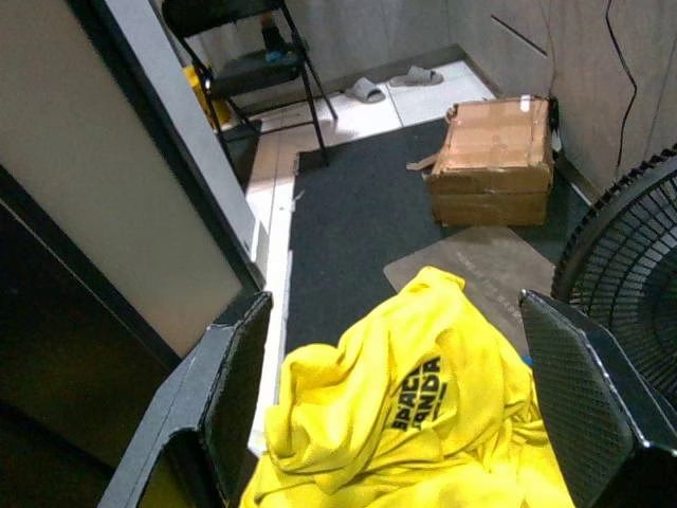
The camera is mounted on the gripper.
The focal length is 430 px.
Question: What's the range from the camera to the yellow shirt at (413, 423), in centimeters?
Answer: 37.0

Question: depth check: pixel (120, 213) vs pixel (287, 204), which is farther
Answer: pixel (287, 204)

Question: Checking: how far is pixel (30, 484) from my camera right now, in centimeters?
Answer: 22.1

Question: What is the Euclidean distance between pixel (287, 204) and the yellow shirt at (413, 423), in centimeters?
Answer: 132.0

